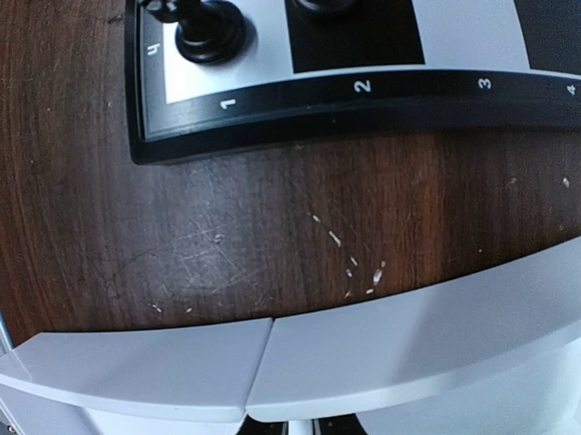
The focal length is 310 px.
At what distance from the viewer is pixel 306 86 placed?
0.219 ft

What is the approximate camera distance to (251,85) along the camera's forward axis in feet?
0.223

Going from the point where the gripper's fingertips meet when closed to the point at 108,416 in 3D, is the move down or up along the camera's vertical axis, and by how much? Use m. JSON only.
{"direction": "down", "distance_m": 0.048}

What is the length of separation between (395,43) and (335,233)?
54 millimetres

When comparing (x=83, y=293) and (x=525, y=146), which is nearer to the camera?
(x=525, y=146)

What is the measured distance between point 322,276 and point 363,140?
0.042 meters

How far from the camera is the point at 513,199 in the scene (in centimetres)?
8.0

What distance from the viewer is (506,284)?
0.072 m

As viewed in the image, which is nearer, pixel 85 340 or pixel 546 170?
pixel 546 170

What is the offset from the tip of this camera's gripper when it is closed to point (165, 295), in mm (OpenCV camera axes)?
(-47, -27, 6)

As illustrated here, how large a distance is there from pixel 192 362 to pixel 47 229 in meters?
0.087

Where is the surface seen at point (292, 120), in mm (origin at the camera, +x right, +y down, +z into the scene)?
(-1, -22, 69)

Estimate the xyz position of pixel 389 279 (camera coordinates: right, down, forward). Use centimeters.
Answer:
(2.9, 1.9, 8.9)

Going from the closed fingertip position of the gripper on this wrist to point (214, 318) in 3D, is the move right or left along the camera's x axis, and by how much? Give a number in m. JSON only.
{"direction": "left", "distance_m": 0.029}

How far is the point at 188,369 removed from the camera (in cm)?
7.1

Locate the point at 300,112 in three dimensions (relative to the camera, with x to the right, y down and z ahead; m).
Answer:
(0.001, -0.023, 0.068)

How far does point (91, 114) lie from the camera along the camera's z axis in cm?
9.0

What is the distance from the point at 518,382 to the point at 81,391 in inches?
5.99

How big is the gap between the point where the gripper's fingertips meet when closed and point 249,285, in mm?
36

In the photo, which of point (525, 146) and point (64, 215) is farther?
point (64, 215)

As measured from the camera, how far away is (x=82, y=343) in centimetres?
9.5

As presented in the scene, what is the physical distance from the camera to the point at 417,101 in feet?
0.213

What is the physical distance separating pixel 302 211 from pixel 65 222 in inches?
3.67

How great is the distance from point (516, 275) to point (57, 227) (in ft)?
0.539

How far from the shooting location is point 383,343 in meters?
0.065
